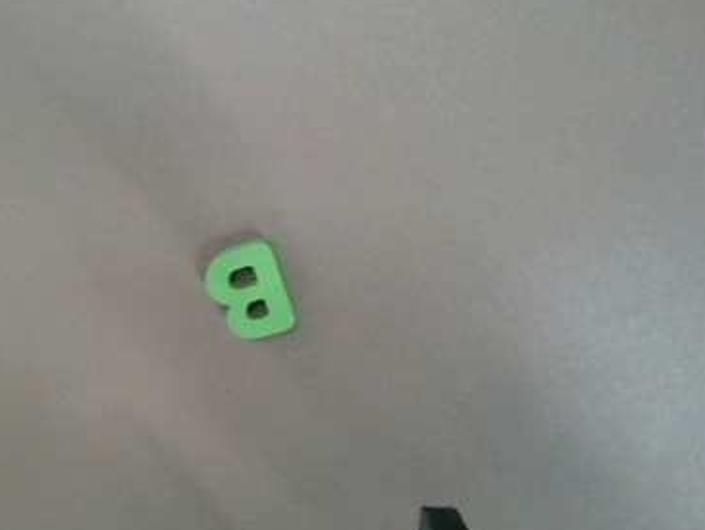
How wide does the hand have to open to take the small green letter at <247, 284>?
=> ~2.3 cm
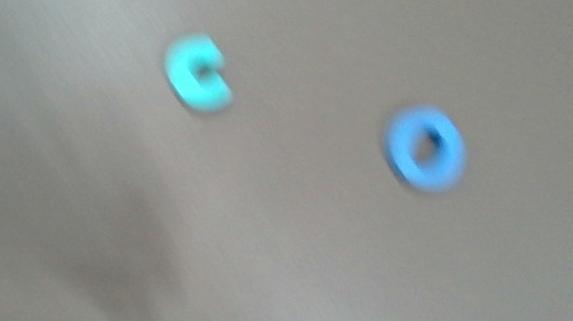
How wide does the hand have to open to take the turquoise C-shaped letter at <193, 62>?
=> ~2.0 cm
